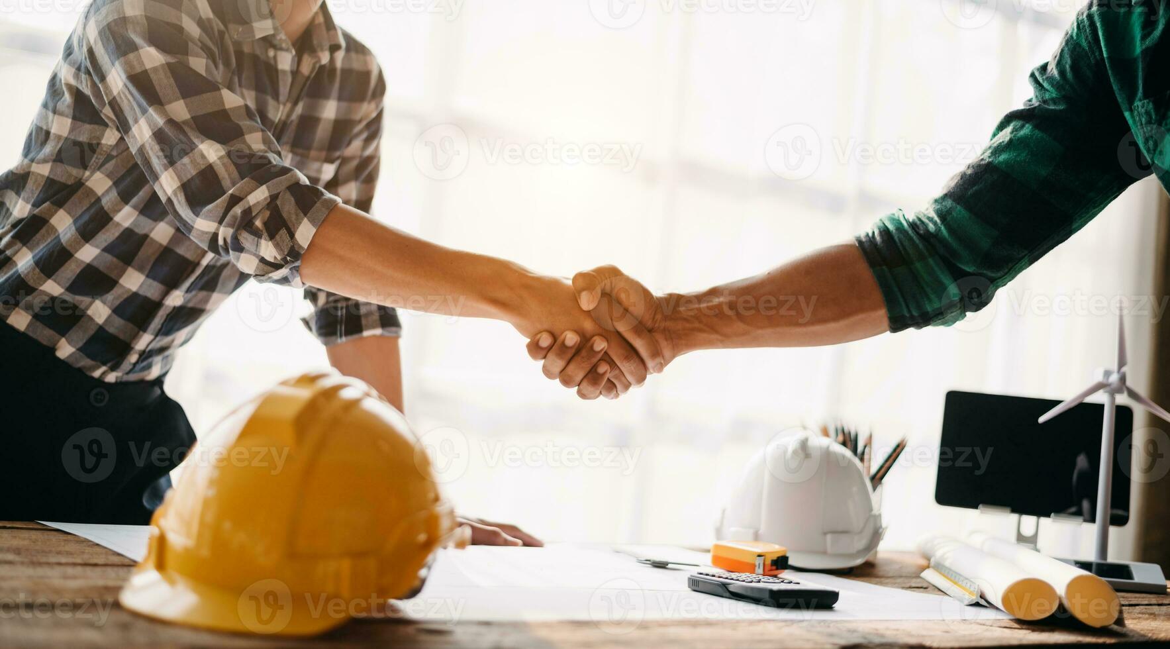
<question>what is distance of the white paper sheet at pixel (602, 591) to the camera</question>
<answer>Its depth is about 114 cm.</answer>
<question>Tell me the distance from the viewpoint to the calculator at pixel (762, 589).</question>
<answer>It's about 113 cm away.</answer>
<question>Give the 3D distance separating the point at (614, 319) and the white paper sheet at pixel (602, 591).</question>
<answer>I get 69 cm.</answer>
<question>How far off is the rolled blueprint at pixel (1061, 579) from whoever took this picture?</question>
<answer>Around 116 cm.</answer>
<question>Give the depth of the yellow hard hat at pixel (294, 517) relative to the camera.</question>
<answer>I'd say 89 cm.</answer>
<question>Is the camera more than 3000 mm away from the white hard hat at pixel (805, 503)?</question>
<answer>Nope</answer>
